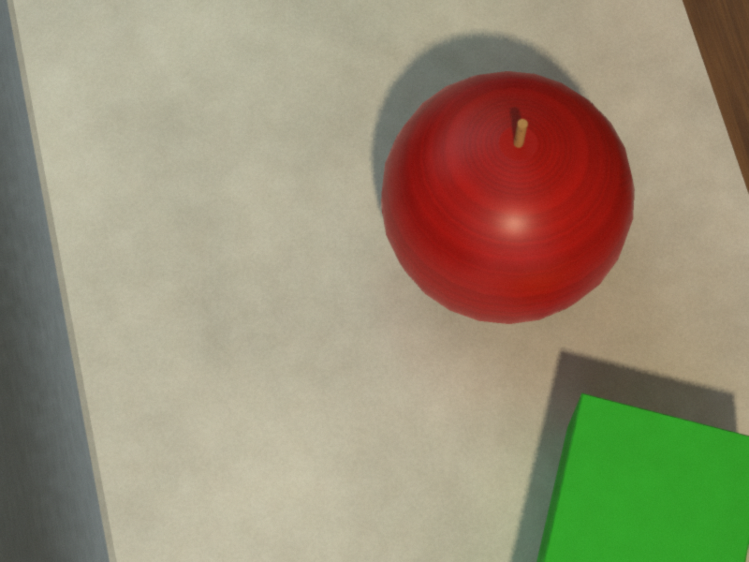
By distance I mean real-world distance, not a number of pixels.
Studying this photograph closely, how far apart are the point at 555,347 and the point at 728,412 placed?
50mm

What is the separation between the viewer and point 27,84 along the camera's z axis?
0.474 metres

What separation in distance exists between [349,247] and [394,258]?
0.013 meters

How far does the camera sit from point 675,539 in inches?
15.49

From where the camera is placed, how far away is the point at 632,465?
1.314 feet

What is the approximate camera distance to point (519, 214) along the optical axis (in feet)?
1.298

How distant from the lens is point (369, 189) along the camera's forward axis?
46.2cm

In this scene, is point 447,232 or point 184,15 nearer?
point 447,232

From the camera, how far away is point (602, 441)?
1.322 ft

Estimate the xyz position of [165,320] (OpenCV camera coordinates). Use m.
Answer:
(-0.058, 0.011, 0.445)

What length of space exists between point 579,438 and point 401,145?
0.088 meters

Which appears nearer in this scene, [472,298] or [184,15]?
[472,298]

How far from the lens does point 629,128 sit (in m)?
0.472

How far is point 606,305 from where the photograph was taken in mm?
449

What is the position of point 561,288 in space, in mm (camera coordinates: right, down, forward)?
(48, 2, 408)

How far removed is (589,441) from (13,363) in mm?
1071

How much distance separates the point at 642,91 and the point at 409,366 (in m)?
0.112

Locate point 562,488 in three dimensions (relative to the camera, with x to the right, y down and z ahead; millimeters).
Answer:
(47, 52, 398)

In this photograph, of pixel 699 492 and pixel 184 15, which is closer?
pixel 699 492

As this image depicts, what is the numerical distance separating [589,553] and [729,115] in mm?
147

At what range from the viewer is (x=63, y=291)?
1.475 ft
